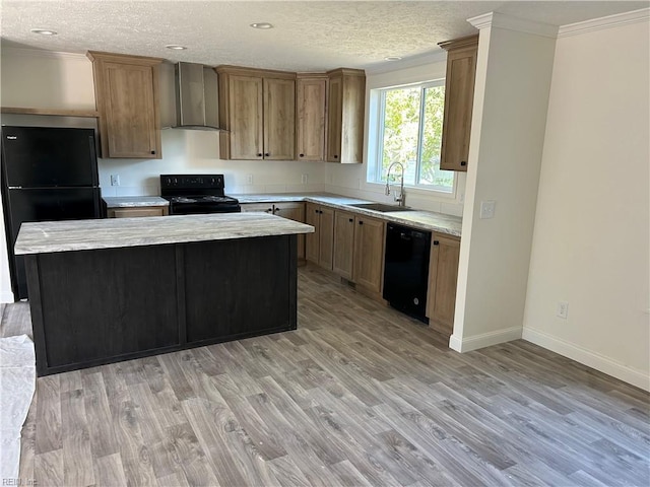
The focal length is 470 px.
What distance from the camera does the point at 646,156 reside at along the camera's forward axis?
2.88m

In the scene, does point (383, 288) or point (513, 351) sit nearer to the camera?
point (513, 351)

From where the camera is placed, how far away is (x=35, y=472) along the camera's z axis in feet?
6.81

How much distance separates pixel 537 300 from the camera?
3639 mm

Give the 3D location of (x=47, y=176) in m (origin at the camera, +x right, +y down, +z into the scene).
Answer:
(-2.47, -0.60, 4.13)

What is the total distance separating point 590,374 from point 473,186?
1508mm

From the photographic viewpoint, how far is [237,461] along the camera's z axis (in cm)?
220

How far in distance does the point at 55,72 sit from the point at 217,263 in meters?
2.93

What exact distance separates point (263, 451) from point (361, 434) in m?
0.52

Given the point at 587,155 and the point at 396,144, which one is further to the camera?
the point at 396,144

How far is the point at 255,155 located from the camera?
5.59m

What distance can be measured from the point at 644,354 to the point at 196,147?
474 cm

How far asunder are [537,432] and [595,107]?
2.14 meters

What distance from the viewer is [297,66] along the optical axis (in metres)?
5.14

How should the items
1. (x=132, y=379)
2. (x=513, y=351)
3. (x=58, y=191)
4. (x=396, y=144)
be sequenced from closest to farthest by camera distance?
1. (x=132, y=379)
2. (x=513, y=351)
3. (x=58, y=191)
4. (x=396, y=144)

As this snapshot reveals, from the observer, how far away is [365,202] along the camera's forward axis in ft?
17.5

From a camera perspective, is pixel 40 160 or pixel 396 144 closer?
pixel 40 160

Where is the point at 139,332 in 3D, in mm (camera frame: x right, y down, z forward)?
(-1279, 613, 3209)

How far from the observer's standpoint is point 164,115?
205 inches

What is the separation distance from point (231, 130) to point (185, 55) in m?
1.02

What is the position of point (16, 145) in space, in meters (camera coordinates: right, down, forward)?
(-2.65, -0.84, 4.00)

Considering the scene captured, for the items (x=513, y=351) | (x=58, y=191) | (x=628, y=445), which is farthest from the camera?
(x=58, y=191)

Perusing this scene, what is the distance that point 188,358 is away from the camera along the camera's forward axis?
3264mm
